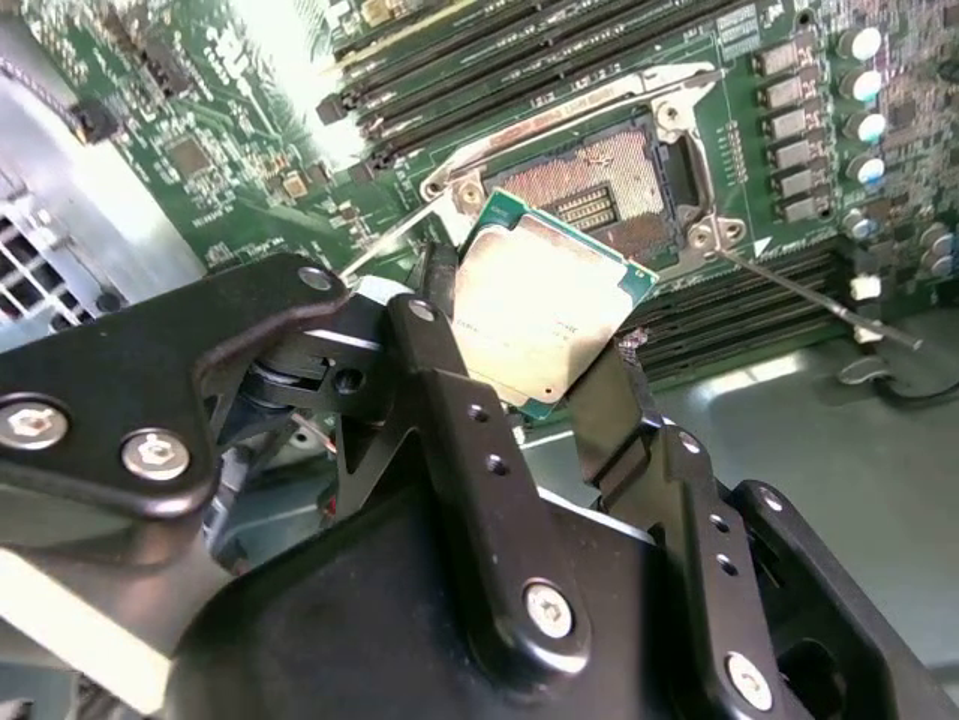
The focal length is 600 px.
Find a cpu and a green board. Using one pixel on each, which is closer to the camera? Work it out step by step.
Cpu: at (546, 309), depth: about 14.4 cm
Green board: at (227, 90), depth: about 19.3 cm
Comparison: 14.4 < 19.3
Answer: cpu
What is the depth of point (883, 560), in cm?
17.3
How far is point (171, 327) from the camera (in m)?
0.08
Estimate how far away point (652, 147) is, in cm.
19.6
